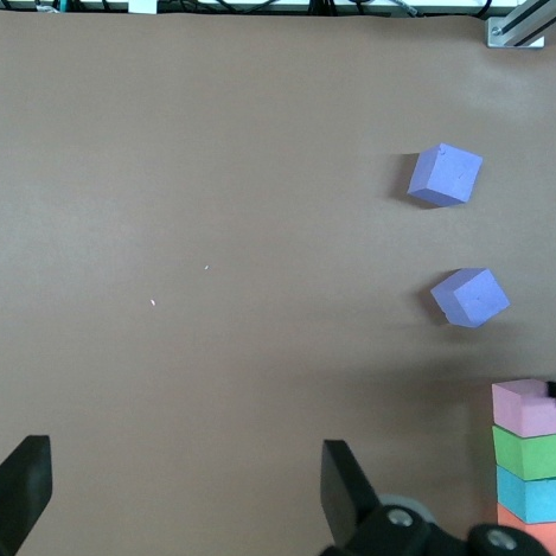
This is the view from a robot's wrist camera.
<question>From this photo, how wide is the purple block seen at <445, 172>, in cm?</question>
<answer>Approx. 7.8 cm.</answer>
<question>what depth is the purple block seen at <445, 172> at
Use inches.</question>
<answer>Approx. 23.4 in.</answer>
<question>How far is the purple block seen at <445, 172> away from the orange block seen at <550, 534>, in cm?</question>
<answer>Approx. 51.3 cm.</answer>
